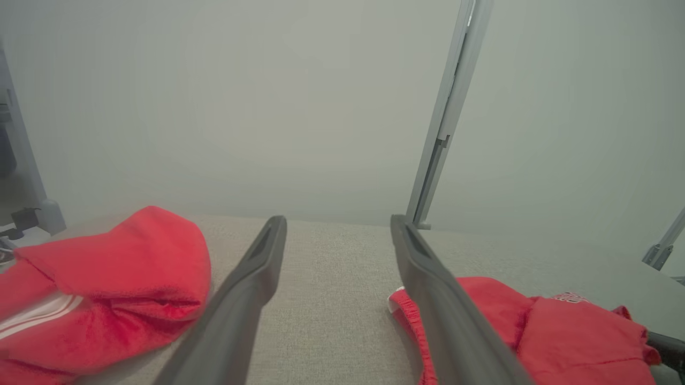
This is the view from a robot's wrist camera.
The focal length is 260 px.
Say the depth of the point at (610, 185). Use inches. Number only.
31.2

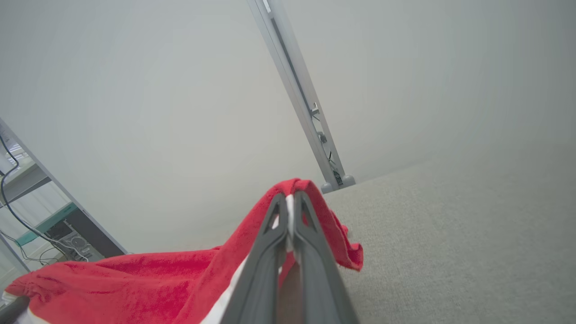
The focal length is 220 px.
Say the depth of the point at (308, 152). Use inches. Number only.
28.2

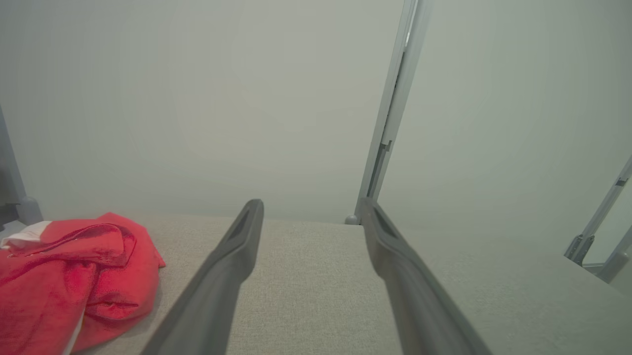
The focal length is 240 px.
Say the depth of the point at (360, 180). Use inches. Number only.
30.1

